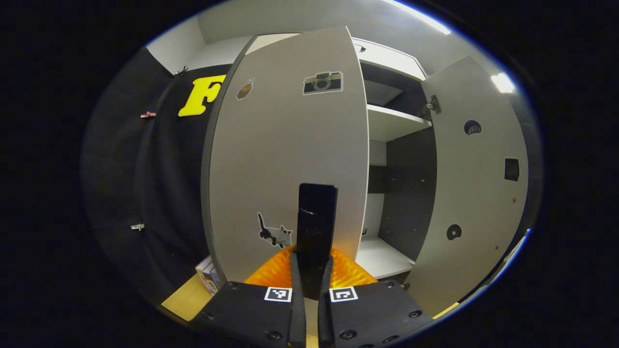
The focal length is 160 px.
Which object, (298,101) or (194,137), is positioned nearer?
(298,101)

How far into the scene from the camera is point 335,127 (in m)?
0.155

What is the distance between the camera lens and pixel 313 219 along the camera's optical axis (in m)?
0.119

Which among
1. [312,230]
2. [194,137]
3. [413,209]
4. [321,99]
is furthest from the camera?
[194,137]

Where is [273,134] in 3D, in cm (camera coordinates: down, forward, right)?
(-5.3, 16.6, -3.9)

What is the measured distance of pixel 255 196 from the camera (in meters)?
0.168

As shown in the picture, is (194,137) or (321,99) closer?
(321,99)

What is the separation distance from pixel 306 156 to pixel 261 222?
9.9cm

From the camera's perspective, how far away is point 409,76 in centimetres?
21.7

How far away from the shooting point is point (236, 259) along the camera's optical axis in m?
0.170

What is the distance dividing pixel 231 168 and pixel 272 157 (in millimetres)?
56

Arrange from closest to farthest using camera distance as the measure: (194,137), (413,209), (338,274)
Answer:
(338,274), (413,209), (194,137)

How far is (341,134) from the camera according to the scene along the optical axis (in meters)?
0.155

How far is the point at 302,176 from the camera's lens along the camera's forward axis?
0.527ft

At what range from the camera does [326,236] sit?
4.60 inches

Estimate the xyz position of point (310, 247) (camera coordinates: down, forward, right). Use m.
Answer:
(0.068, 0.117, 0.002)

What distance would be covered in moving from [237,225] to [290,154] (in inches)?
4.70

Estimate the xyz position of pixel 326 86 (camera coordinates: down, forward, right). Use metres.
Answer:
(-0.123, 0.156, 0.022)

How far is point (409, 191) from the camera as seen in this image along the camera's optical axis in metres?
0.342

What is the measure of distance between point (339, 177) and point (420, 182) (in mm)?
276

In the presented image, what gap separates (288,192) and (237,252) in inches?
4.82
